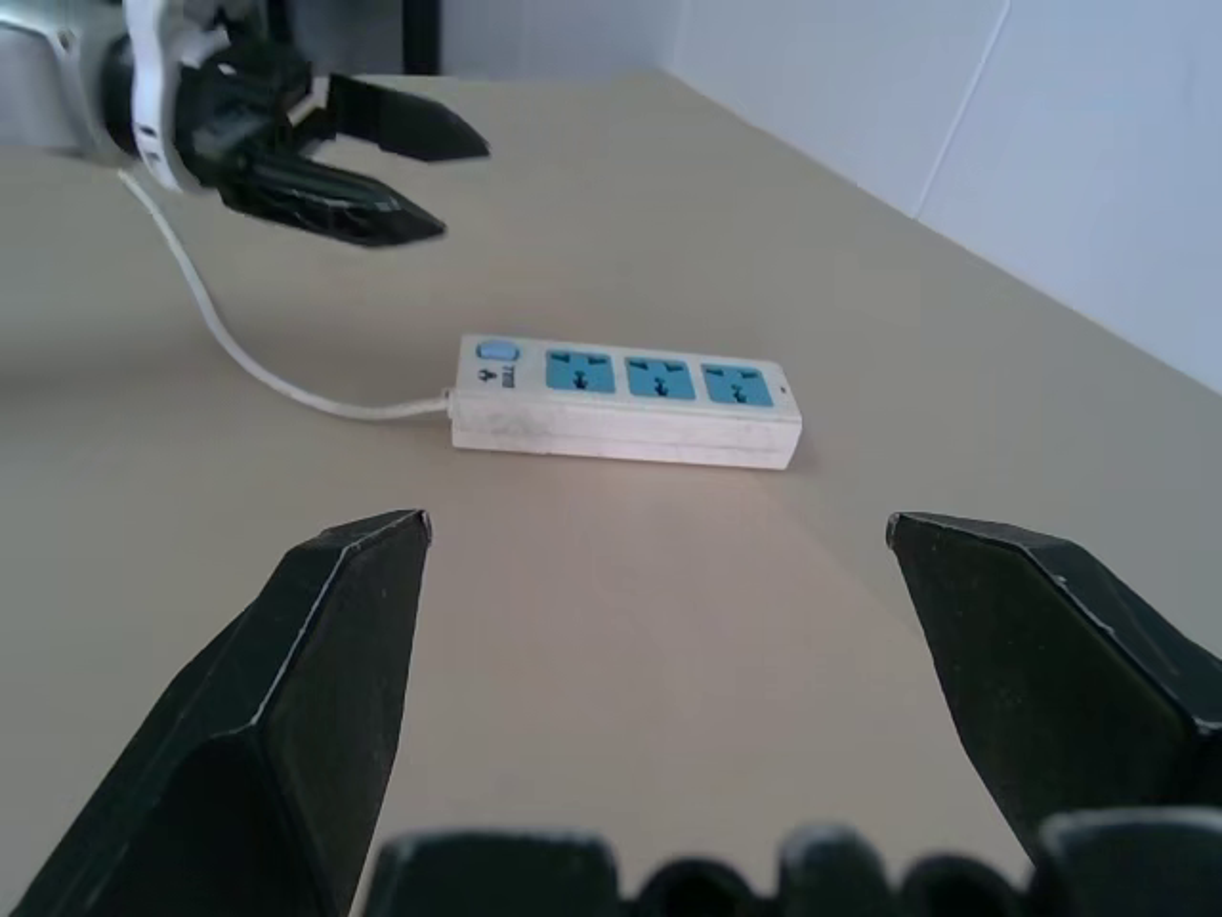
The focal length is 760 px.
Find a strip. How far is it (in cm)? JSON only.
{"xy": [629, 400], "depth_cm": 36.7}
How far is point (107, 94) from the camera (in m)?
0.282
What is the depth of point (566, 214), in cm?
59.0
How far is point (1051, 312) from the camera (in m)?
0.625
